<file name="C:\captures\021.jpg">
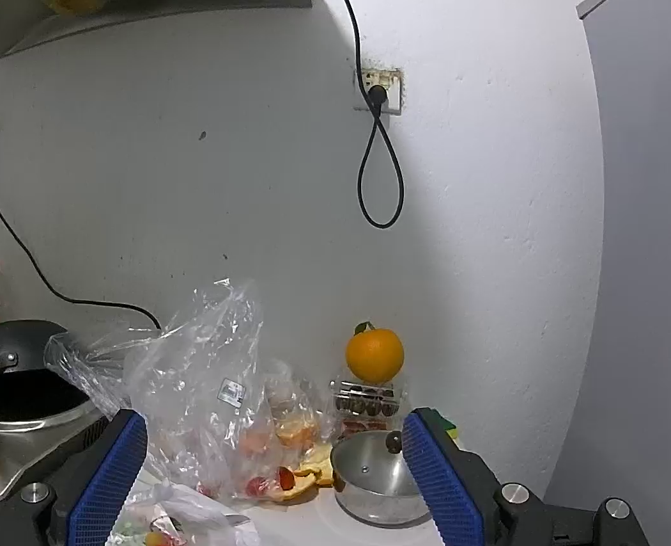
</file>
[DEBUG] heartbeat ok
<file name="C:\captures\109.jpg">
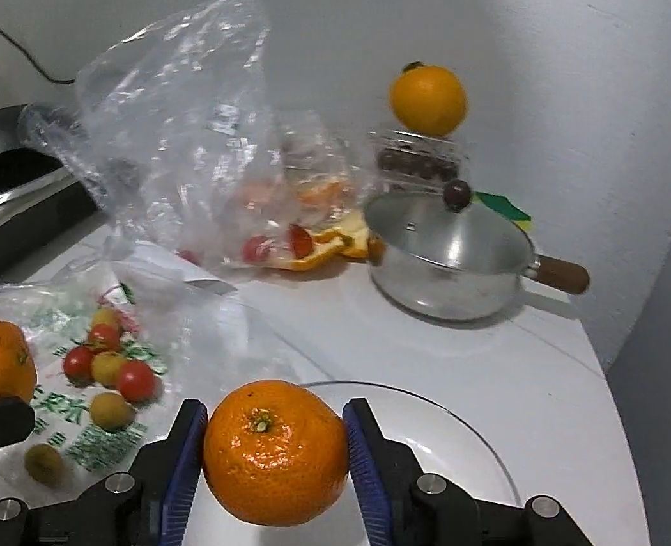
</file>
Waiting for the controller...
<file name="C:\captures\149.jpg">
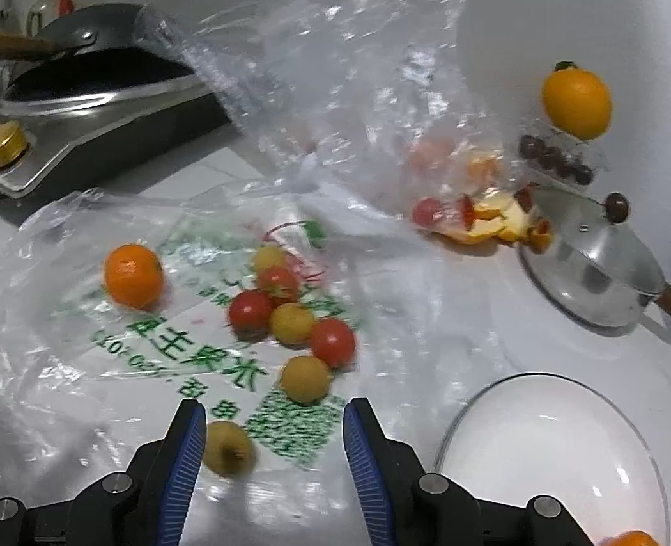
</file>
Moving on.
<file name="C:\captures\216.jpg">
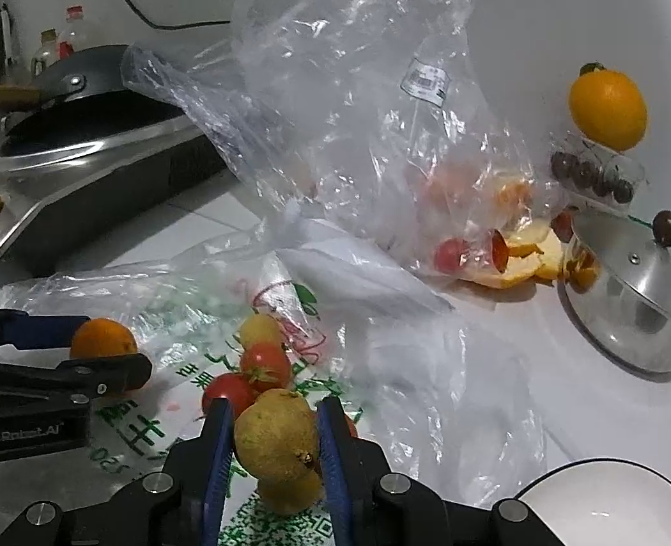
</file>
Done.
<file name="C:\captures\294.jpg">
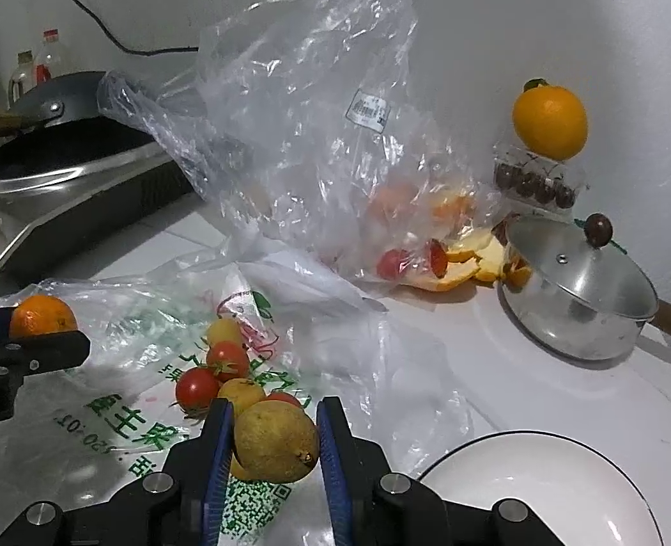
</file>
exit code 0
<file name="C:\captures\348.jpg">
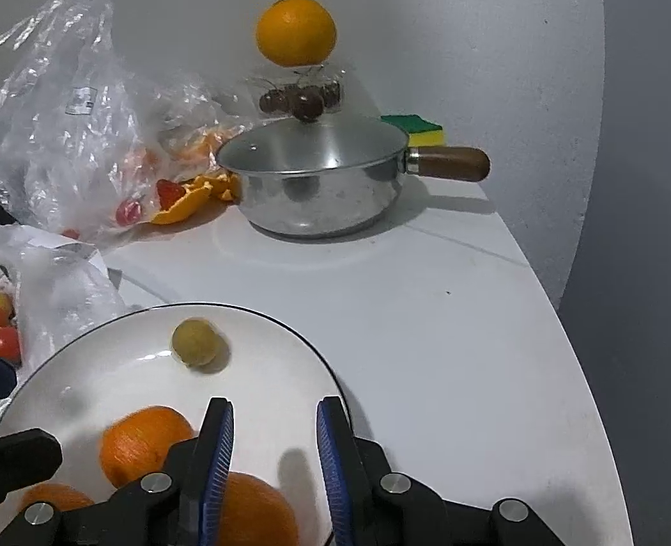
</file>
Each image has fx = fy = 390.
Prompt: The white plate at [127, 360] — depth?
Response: 19.6 cm

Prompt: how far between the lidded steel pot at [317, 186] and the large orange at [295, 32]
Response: 23.4 cm

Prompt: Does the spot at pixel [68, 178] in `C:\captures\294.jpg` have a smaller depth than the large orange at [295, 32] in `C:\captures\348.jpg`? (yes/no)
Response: yes

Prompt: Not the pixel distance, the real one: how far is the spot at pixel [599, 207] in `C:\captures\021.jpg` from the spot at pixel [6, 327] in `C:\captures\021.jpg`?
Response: 120.1 cm

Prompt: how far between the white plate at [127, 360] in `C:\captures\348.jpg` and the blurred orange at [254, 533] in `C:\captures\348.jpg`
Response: 14.0 cm

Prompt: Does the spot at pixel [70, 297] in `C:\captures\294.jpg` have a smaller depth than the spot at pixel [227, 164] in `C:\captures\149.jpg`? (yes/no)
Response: yes

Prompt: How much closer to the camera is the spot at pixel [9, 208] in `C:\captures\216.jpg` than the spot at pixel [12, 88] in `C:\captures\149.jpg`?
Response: 12.1 cm

